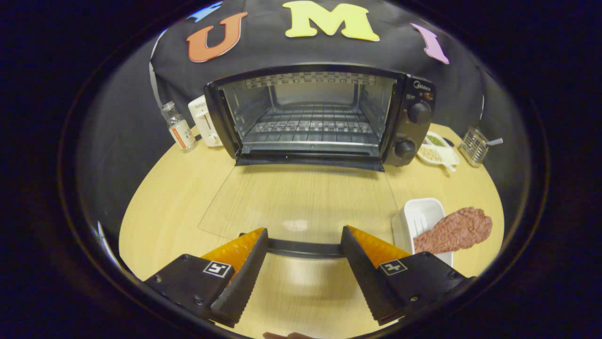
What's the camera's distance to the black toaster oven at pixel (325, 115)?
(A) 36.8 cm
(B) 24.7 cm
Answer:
(A)
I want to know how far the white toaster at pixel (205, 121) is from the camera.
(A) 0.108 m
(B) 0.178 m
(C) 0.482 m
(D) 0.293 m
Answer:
(D)
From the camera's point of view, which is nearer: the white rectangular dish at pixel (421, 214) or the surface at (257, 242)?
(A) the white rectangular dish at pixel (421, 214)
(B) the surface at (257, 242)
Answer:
(B)
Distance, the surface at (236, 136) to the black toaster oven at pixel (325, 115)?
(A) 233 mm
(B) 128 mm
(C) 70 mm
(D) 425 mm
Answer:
(A)
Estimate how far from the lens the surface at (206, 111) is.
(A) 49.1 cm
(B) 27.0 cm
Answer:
(B)
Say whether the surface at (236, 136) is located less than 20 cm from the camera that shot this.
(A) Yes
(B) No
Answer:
(B)
